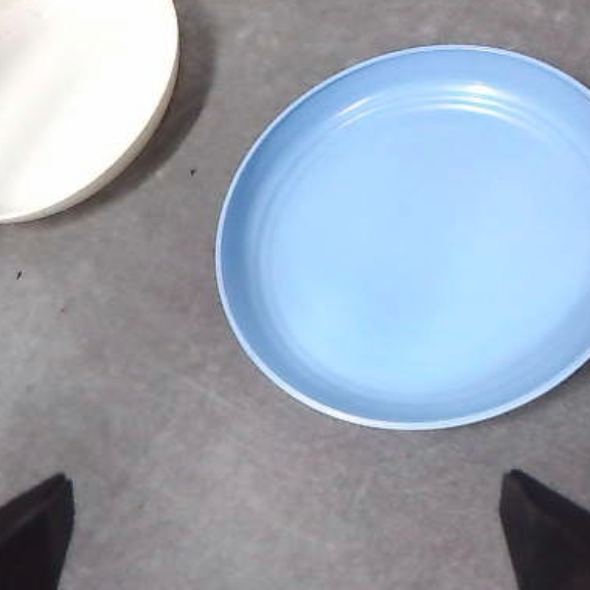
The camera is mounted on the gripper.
Input: how far left or right do the fingers have to go to be in line with the white plate at (x=38, y=95)
Answer in inches. Digits only. Count right as positive.
Output: -6.5
Input: Does the blue plate at (x=435, y=235) lie left or right of the jaws?
Output: right
Input: would 5 inches of forward travel leave the gripper short of the blue plate at (x=435, y=235)
Reply YES or NO.
Output: YES
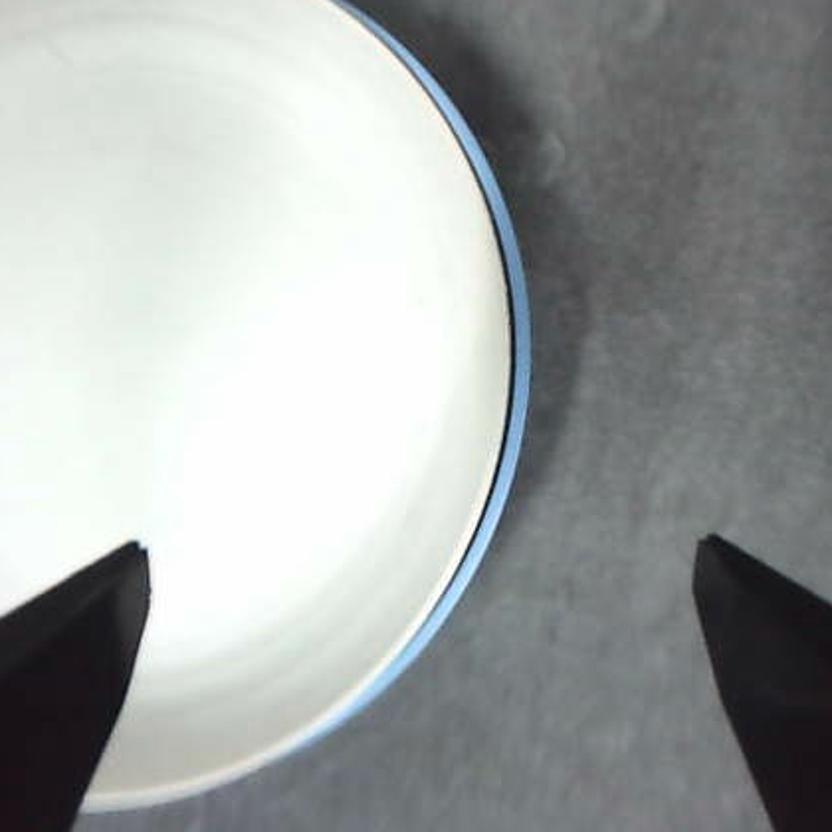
Input: how far left or right do the fingers have to go to be in line with the white plate at (x=139, y=266)
Answer in inches. Digits only. Use signs: + is right.
Output: -3.0
Input: would 9 inches of forward travel leave the gripper short of the white plate at (x=139, y=266)
Reply YES or NO.
Output: NO
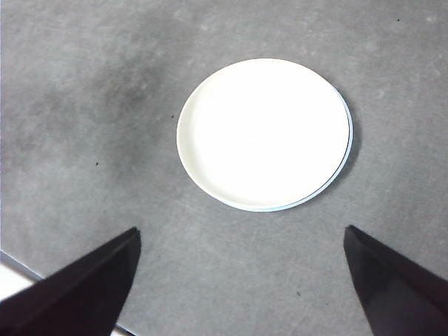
Input: how far left or right do the fingers have to go to be in line with the white plate at (x=265, y=129)
Answer in inches. Digits only. Use signs: + is right.
Output: +1.1
Input: would 8 inches of forward travel leave the gripper short of the white plate at (x=265, y=129)
Reply YES or NO.
Output: YES
